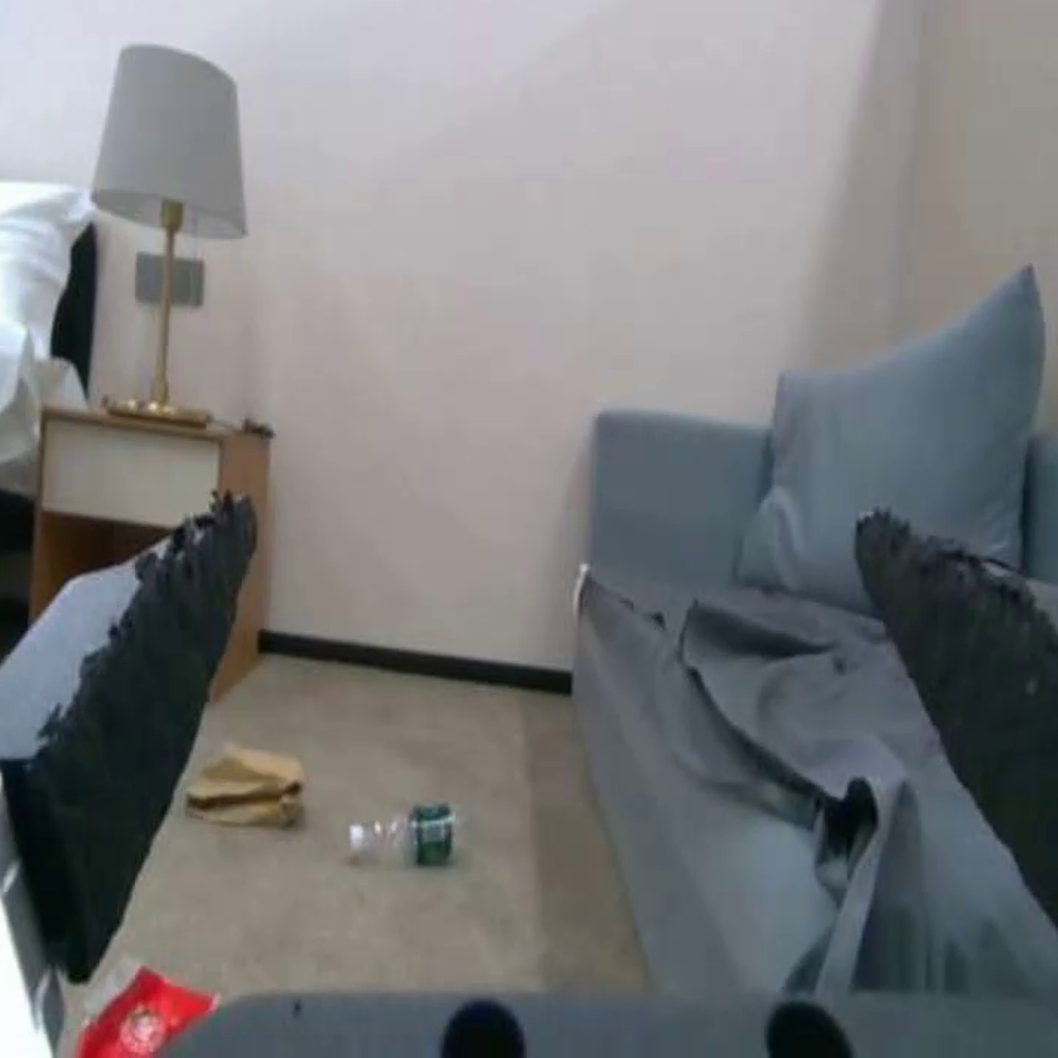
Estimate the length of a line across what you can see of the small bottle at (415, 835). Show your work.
Actual size ~ 15.1 cm
Edges: (349, 835), (453, 835)
Size in pixels = 453 - 349 = 104 px
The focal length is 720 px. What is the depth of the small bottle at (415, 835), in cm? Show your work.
Distance from the camera = focal length * actual size / size in pixels = 720 * 15.1 / 104 = 104.5 cm
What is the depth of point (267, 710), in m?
1.536
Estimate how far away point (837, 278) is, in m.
1.876
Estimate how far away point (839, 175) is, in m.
1.862
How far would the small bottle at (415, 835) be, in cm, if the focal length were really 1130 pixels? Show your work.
Distance from the camera = focal length * actual size / size in pixels = 1130 * 15.1 / 104 = 164.1 cm
